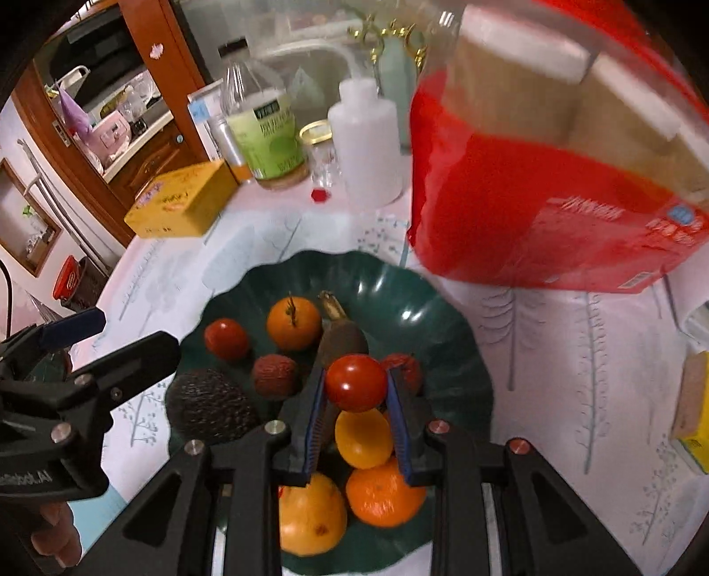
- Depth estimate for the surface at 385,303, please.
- 193 millimeters
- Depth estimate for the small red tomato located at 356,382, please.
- 104 millimeters
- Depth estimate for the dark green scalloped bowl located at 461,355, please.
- 162 millimeters
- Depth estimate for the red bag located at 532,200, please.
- 102 millimeters
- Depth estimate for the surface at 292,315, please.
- 174 millimeters
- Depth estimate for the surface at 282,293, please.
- 212 millimeters
